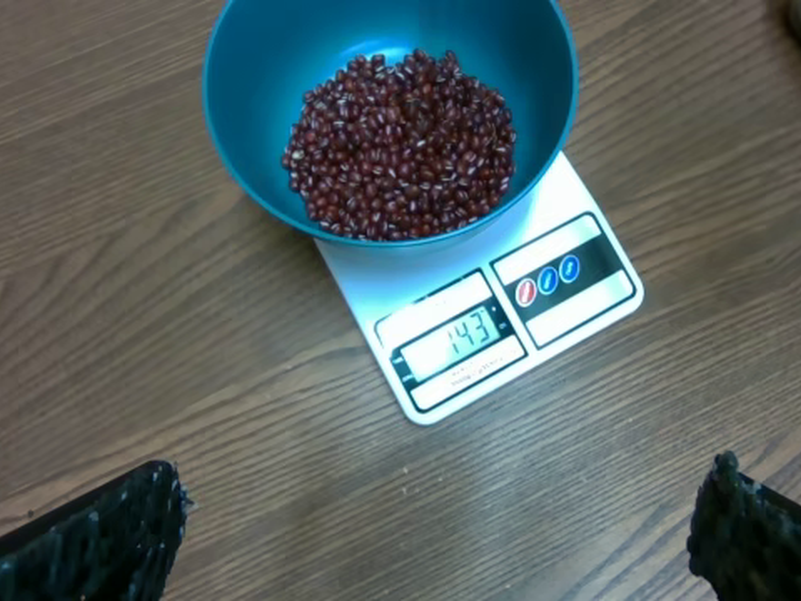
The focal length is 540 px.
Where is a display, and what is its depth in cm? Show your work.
Pixel: (466, 334)
Endpoints: (409, 365), (493, 320)
Span in pixels = sqrt((493 - 409)^2 + (365 - 320)^2) = 95 px
Actual span ≈ 5.2 cm
Depth = focal length * actual span / span in pixels = 540 * 5.2 / 95 = 29.6 cm
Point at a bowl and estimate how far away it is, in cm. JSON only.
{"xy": [284, 42], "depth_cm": 28.1}
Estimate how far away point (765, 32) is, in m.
0.37
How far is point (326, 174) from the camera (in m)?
0.28
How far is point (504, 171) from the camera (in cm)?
28.5
